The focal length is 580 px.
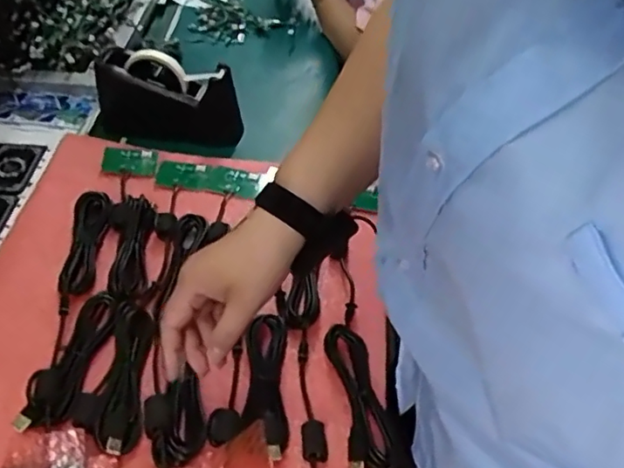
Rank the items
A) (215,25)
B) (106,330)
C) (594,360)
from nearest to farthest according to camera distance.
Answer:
(594,360) < (106,330) < (215,25)

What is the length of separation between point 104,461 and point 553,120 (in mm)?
452

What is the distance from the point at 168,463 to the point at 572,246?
408 millimetres

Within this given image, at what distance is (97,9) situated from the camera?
3.240 feet

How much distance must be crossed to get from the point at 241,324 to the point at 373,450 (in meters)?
0.19

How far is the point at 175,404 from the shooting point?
1.695 ft

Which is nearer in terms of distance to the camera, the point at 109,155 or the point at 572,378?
the point at 572,378

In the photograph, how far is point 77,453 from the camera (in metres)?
0.47

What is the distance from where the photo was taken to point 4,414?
1.722 feet

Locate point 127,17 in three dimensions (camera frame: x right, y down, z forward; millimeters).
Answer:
(-321, -378, 995)

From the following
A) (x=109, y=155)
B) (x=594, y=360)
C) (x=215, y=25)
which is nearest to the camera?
(x=594, y=360)

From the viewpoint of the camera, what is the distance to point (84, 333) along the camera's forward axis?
0.57 meters

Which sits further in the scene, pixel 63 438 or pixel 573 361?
pixel 63 438

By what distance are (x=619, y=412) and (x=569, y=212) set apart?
0.219ft

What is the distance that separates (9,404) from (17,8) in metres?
0.68

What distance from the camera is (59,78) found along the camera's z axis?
0.89 m

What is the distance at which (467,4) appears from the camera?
239 mm

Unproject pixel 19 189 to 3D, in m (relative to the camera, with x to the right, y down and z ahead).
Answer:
(-0.367, -0.055, 0.712)

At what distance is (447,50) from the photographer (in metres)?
0.25

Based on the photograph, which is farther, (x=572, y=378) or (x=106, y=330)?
(x=106, y=330)

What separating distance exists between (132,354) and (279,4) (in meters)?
0.80

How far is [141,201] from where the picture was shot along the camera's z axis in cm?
68.8

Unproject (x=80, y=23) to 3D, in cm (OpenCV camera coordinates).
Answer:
(-38.7, -35.2, 95.2)
